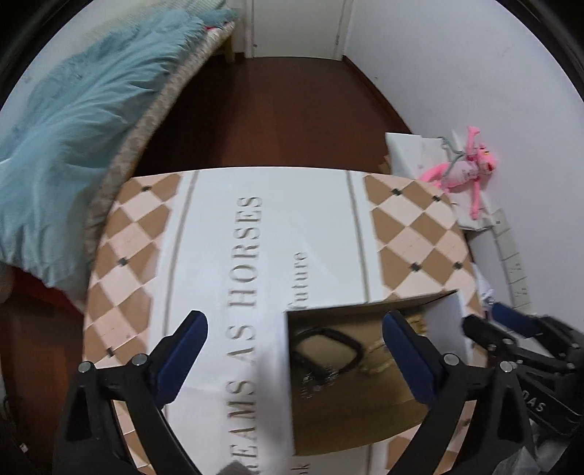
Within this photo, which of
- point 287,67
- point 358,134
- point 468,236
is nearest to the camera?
point 468,236

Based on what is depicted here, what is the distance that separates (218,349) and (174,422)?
0.11m

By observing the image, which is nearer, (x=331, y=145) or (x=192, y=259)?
(x=192, y=259)

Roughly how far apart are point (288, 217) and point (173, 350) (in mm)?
222

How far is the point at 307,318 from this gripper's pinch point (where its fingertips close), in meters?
0.08

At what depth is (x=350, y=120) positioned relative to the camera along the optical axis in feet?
3.67

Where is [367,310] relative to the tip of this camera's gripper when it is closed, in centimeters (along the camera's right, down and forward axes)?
(7.0, 2.4, 6.7)

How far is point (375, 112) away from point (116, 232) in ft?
4.94

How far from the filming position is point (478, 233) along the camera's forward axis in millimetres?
657

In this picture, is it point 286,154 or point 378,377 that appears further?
point 286,154

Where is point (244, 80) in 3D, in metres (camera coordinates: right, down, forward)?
(-0.356, -1.229, 1.280)

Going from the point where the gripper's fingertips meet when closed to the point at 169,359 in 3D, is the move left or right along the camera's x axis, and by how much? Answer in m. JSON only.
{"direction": "left", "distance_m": 0.048}

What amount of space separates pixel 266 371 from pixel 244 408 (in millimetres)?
49

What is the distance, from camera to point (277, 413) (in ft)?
0.60

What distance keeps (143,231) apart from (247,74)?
171.5 cm

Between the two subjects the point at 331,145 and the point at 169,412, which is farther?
the point at 331,145

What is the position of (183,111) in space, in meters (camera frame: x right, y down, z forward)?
(-0.679, -0.845, 1.078)

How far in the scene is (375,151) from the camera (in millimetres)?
1019

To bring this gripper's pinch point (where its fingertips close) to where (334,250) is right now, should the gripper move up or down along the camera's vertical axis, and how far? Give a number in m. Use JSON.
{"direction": "up", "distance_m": 0.032}

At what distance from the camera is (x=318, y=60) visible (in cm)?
159.2

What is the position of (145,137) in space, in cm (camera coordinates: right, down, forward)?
(-35.0, -26.1, 39.8)

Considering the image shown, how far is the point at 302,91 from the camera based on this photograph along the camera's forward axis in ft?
4.03

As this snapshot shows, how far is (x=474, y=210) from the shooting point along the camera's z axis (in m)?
0.61

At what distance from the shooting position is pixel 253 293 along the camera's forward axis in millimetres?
235

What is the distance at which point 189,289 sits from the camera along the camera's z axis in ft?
0.76

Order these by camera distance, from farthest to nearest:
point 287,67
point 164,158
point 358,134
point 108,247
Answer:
point 287,67 → point 358,134 → point 164,158 → point 108,247

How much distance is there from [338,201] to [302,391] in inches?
9.33
